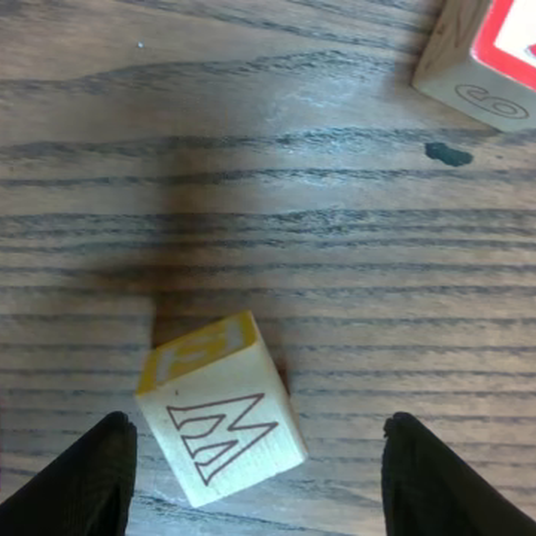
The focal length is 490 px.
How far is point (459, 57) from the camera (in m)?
0.099
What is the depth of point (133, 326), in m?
0.130
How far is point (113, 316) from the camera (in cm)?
12.9
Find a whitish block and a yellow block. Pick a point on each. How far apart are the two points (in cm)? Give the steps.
Whitish block: pixel (210, 395), depth ~ 10.3 cm
Yellow block: pixel (230, 335), depth ~ 11.5 cm
Difference across the image ~ 1.2 cm
Depth difference = 11.5 - 10.3 = 1.2 cm
Straight-line distance = sqrt(difference across the image**2 + depth difference**2) = sqrt(1.2**2 + 1.2**2) = 1.7 cm
